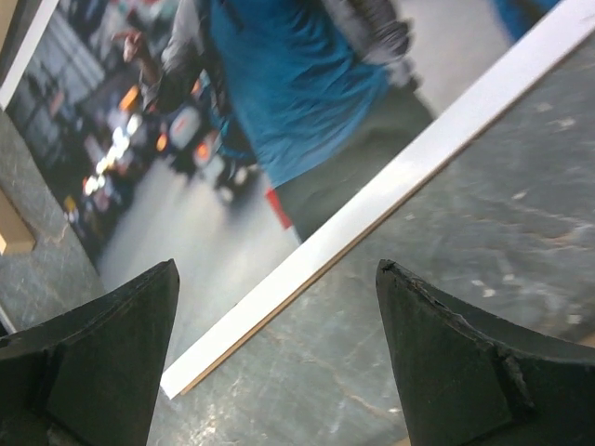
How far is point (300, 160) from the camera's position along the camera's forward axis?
0.21 metres

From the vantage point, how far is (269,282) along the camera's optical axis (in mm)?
223

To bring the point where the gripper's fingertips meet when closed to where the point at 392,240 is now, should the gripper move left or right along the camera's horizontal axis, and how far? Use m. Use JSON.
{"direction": "right", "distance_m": 0.053}

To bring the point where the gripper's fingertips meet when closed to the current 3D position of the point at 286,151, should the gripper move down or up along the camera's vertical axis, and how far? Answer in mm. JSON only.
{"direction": "up", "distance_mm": 55}

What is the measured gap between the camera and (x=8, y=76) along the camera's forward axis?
32.6cm

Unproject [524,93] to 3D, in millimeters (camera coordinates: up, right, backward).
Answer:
(53, 93, -167)

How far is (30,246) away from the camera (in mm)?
326

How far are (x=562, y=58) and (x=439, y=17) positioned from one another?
0.169 ft

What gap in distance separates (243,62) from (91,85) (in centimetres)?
13.1

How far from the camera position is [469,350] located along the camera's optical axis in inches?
3.08

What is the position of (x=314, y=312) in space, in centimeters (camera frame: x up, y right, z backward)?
(-4.8, 0.9, -21.4)

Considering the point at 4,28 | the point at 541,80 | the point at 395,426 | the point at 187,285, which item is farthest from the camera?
the point at 4,28

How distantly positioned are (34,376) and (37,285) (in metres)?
0.32

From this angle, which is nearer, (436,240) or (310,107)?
(436,240)

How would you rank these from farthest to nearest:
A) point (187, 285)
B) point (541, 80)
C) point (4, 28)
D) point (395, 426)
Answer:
point (4, 28)
point (187, 285)
point (395, 426)
point (541, 80)

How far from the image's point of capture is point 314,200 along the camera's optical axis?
8.21 inches

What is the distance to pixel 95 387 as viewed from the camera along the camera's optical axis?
0.08 metres

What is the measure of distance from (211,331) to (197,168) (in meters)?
0.10

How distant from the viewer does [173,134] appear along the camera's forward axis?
0.25 metres

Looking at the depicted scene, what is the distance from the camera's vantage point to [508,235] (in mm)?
173

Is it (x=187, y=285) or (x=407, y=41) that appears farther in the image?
(x=187, y=285)

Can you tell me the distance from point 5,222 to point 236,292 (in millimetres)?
232

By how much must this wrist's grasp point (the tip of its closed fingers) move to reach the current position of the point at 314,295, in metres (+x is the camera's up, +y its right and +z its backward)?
(-0.021, 0.017, -0.065)

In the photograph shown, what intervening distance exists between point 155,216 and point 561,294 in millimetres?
223

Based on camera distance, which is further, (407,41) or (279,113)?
(279,113)

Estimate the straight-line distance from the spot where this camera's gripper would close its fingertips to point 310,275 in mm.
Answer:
66

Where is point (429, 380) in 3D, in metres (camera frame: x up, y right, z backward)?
(-0.039, 0.032, -0.100)
